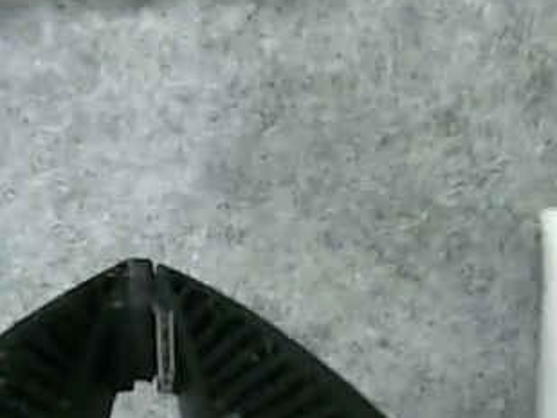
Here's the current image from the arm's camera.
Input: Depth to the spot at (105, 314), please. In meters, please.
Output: 0.113m
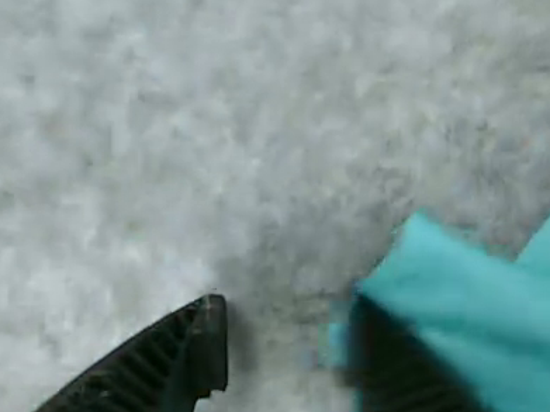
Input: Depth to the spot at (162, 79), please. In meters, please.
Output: 0.117m
